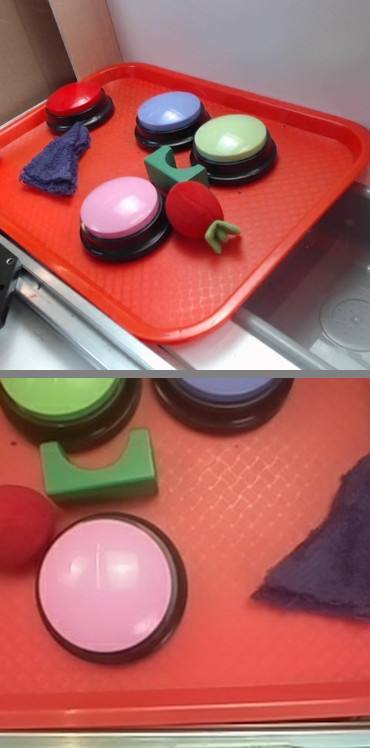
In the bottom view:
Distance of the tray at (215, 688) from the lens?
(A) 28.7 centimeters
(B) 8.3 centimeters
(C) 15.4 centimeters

(A)

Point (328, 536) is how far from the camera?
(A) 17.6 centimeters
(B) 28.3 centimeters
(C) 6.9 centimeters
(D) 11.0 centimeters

(B)

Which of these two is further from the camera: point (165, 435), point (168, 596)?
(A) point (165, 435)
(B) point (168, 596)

(A)

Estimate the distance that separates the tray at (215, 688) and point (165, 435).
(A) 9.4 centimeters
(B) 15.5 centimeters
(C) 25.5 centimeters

(B)

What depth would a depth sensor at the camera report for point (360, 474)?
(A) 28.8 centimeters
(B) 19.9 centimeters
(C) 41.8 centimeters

(A)

